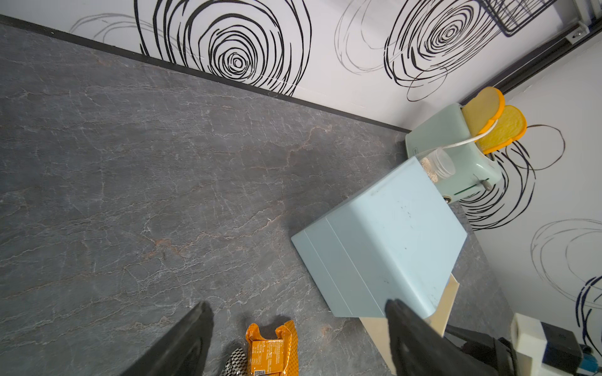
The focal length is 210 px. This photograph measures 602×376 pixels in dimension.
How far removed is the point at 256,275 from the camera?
0.301 m

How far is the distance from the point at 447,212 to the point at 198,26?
0.493m

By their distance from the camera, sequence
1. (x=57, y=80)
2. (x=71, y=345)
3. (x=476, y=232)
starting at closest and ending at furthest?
(x=71, y=345) < (x=57, y=80) < (x=476, y=232)

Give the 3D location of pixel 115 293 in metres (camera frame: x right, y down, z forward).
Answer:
(-0.196, 0.104, 0.224)

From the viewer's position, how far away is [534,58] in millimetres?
602

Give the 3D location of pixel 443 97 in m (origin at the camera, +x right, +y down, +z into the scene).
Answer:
(0.491, -0.293, 0.715)

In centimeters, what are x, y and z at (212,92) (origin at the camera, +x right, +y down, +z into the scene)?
(-16.1, -17.0, 39.2)

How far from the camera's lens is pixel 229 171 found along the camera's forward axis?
34.5 cm

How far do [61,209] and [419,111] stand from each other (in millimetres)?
894

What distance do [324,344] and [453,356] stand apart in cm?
29.8

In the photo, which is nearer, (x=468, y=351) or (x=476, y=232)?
(x=468, y=351)

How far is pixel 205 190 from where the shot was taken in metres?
0.314

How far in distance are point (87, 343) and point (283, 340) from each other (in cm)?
20.0

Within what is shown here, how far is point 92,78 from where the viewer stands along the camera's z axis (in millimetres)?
299

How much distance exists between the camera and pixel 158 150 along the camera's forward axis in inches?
11.96

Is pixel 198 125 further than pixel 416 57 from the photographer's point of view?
No

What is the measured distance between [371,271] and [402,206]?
0.264ft

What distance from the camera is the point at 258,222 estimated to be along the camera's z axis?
13.17 inches

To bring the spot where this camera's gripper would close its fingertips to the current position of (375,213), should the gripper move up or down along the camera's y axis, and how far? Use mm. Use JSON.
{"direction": "up", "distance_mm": 27}

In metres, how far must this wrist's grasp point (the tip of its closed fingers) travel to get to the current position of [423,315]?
0.179

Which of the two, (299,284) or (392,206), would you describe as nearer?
(392,206)

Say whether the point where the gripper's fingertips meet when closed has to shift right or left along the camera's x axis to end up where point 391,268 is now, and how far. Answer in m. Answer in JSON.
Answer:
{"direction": "right", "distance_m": 0.094}

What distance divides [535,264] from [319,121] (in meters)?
0.720

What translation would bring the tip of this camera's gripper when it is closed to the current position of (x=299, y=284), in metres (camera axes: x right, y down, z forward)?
(0.001, 0.087, 0.231)

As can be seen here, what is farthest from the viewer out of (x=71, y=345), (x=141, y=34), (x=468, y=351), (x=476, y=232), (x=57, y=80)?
(x=476, y=232)

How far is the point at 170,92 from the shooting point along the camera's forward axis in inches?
13.76

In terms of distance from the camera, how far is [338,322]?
1.089 ft
